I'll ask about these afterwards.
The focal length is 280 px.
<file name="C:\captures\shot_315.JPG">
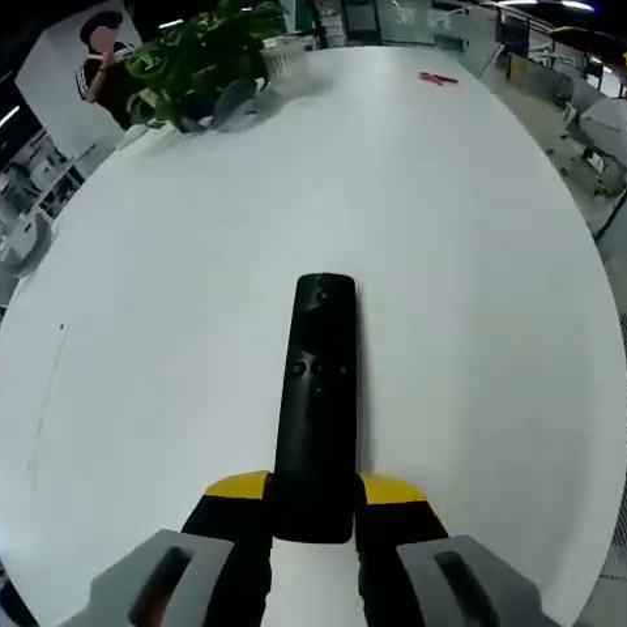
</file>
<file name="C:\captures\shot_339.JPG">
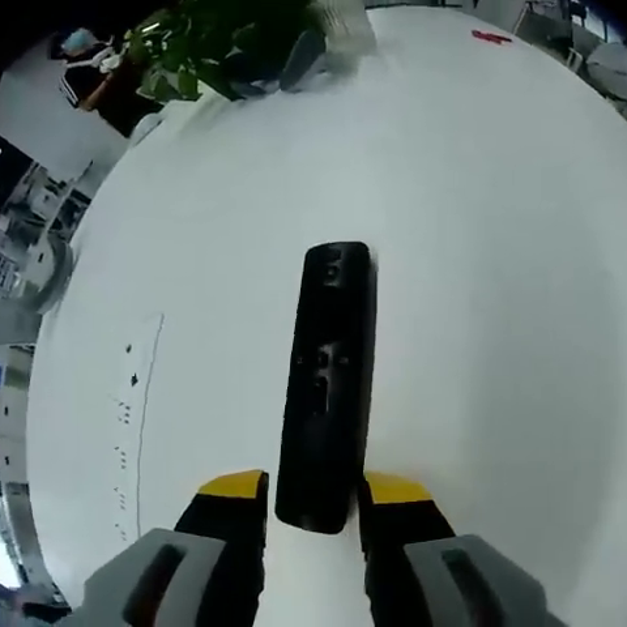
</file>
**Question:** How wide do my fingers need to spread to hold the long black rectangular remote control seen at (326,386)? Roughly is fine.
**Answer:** Approx. 0.04 metres

